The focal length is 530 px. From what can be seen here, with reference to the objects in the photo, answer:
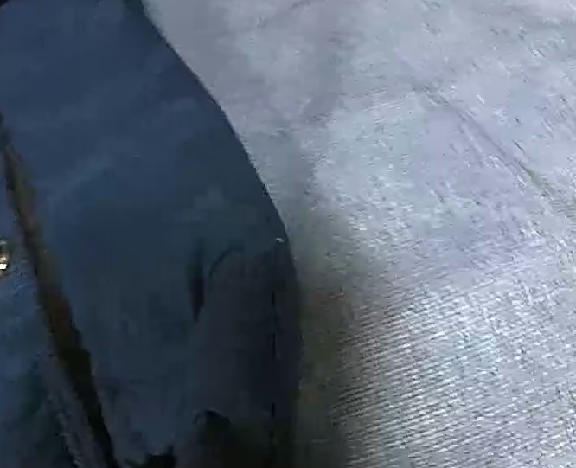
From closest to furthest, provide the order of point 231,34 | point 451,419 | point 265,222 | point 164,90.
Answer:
1. point 451,419
2. point 265,222
3. point 164,90
4. point 231,34

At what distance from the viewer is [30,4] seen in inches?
9.25

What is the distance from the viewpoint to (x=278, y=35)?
191 millimetres

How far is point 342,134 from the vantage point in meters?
0.155

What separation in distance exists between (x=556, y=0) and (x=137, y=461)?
0.204 metres

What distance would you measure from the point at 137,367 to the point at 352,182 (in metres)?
0.075

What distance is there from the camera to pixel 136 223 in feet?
0.463

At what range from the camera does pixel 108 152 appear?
15.9 centimetres

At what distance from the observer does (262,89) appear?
17.6 cm

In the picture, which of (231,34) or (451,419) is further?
(231,34)

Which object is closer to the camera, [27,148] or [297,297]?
[297,297]

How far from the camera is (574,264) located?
0.121 metres

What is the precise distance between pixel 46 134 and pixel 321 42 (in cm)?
10.1

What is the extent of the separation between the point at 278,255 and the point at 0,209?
0.097m

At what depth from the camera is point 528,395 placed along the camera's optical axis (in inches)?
4.29

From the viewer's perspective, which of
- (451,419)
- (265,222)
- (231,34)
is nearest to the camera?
(451,419)

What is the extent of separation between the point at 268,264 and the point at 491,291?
0.055 m

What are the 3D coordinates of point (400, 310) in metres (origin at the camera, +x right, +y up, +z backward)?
(0.027, -0.018, -0.125)

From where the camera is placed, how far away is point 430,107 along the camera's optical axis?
152 millimetres

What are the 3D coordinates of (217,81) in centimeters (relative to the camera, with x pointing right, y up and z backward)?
(-2.4, 5.5, -18.6)

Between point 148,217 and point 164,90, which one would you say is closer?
point 148,217

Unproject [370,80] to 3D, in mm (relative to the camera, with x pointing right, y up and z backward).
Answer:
(27, 49, -163)
